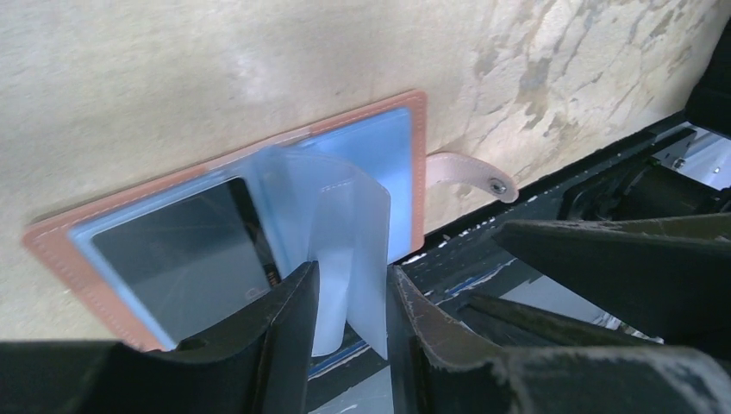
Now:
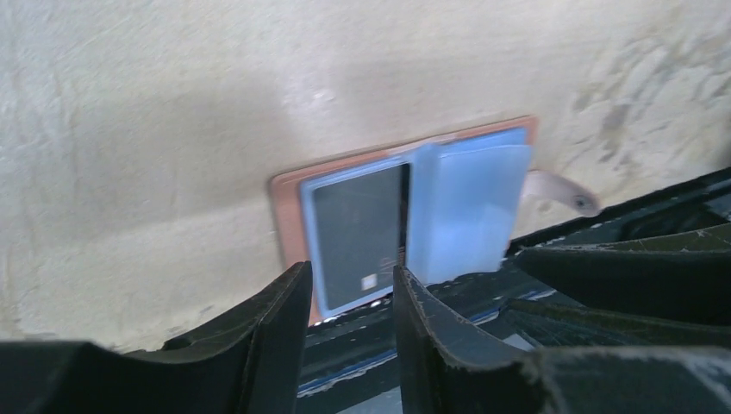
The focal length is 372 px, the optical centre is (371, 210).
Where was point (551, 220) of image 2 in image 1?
[474, 203]
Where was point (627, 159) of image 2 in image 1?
[558, 121]
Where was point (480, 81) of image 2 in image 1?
[326, 53]
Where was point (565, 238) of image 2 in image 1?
[496, 219]
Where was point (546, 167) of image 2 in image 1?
[455, 147]
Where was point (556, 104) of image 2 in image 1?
[449, 70]
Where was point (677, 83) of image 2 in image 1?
[605, 25]
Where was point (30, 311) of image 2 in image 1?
out of view
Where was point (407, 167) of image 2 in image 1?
[240, 183]
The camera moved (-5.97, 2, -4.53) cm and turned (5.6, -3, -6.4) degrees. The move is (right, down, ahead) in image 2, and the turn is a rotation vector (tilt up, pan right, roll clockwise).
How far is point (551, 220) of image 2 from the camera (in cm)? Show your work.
Match in image 1: (474, 203)
Lens distortion: small
Corrected for the turn = (474, 203) rotated by (-5.6, 3, 6.4) degrees = (494, 252)
Parallax in x = 494 − 551 = -57 px
Pixels from centre = 494 − 371 = 123 px
Depth = (focal length × move right − pixels from centre × move ahead) / parallax = (372 × (-5.97) − 123 × (-4.53)) / (-57) = (-2220.84 − (-557.19)) / (-57) = -1663.65 / (-57) = 29.2 cm
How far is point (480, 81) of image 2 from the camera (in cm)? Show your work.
Match in image 1: (326, 53)
Lens distortion: small
Corrected for the turn = (326, 53) rotated by (-5.6, 3, 6.4) degrees = (362, 92)
Parallax in x = 362 − 480 = -118 px
Pixels from centre = 362 − 371 = -9 px
Depth = (focal length × move right − pixels from centre × move ahead) / parallax = (372 × (-5.97) − (-9) × (-4.53)) / (-118) = (-2220.84 − 40.77) / (-118) = -2261.61 / (-118) = 19.2 cm
